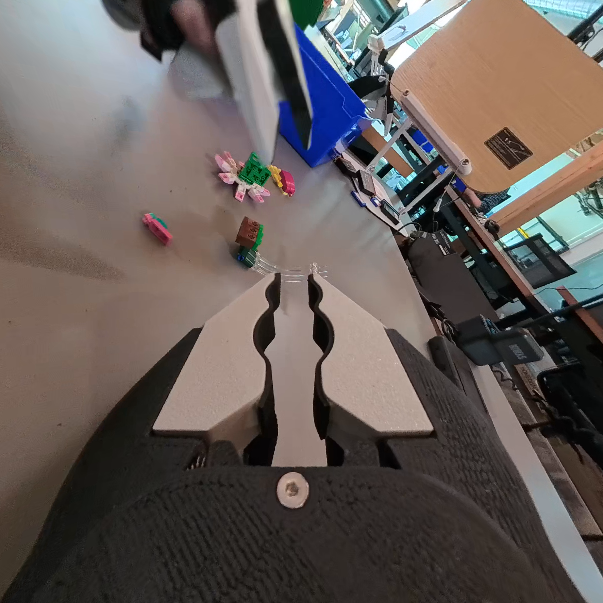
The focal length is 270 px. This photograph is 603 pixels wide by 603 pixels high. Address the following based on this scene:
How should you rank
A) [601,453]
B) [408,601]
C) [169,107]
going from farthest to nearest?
1. [601,453]
2. [169,107]
3. [408,601]

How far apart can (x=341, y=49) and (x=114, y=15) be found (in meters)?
6.04

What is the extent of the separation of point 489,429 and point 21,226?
0.20 metres

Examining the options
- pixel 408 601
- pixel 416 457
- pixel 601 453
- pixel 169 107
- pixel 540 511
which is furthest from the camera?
pixel 601 453

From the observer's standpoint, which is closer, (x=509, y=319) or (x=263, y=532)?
(x=263, y=532)

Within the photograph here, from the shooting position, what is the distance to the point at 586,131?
0.45 metres

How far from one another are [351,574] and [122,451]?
51 mm

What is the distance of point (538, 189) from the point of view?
7.809 feet

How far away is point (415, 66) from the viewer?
555 millimetres

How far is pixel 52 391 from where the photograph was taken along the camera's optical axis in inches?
4.21

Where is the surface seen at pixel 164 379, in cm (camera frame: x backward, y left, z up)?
(-7.6, 3.9, -2.2)

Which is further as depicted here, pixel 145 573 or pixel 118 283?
pixel 118 283

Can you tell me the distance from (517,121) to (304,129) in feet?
1.60

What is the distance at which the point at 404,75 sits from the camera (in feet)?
1.85

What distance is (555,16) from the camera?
12.882 feet

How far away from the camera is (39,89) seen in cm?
18.0

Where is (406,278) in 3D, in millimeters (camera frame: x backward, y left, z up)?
(-478, -180, 40)

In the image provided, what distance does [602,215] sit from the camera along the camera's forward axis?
10.704 feet

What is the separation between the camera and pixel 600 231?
9.920 ft

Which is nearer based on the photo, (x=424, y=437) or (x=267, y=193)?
(x=424, y=437)

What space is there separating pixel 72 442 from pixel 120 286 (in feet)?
0.25

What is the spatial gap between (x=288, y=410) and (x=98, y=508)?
0.13 meters

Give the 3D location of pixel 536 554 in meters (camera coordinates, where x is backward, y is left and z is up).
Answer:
(-0.047, -0.039, -0.042)
